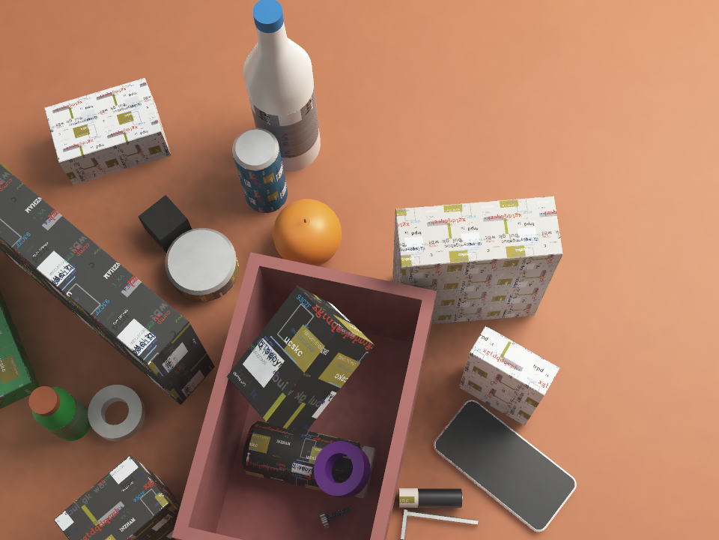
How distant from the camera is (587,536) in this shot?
1.194 metres

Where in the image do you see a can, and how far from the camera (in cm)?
[261, 169], 120.8 cm

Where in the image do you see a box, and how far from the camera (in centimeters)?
[299, 361], 104.2 centimeters

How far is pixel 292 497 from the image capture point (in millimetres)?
1211

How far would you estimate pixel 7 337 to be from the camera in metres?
1.243

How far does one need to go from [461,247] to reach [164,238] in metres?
0.388

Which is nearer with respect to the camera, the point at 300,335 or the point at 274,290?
the point at 300,335

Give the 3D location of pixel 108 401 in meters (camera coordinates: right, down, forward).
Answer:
(-0.290, 0.152, 1.242)

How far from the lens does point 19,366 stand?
1231mm

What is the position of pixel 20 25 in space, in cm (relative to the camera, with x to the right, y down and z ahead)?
(-45.0, -32.4, 142.6)

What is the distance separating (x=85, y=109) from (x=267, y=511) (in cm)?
53.0

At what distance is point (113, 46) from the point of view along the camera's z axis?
1.413 meters

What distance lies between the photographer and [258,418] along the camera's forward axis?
1241mm

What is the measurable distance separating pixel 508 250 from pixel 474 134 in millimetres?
317

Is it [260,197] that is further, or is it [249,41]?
[249,41]

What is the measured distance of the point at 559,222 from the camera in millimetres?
1320

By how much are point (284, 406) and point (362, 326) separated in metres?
0.230

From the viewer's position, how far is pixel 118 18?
4.683ft
